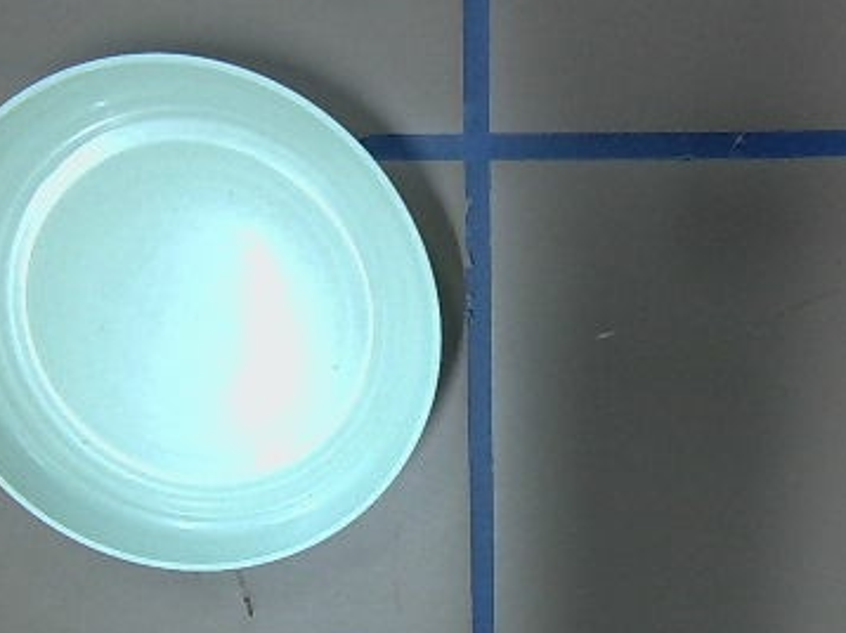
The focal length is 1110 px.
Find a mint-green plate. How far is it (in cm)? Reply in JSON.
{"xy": [176, 291], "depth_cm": 43.2}
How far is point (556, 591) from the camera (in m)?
0.473
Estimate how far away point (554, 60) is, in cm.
41.0
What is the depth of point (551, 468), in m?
0.457
